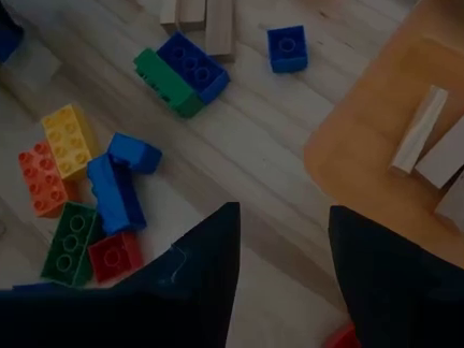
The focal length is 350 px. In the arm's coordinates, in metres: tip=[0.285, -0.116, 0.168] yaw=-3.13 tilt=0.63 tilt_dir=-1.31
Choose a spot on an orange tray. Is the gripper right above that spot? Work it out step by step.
Orange tray: pixel (414, 80)
Where the gripper would land: (308, 233)
Error right in the image ~ 0.096 m
Error up in the image ~ 0.129 m
Image right, in the arm's axes = (cos(yaw), sin(yaw)) = (cos(-3.13), sin(-3.13)) = (-1.000, -0.012)
Image up, in the arm's axes = (-sin(yaw), cos(yaw)) = (0.012, -1.000)
Move = error right * image right + error up * image up = 0.096 * (-1.000, -0.012) + 0.129 * (0.012, -1.000) = (-0.094, -0.130) m
Target = tip + move = (0.285, -0.116) + (-0.094, -0.130) = (0.191, -0.246) m
Length of the move = sqrt((-0.094)**2 + (-0.130)**2) = 0.160 m
Lined up (within 0.02 m)? 0.160 >= 0.02, so no
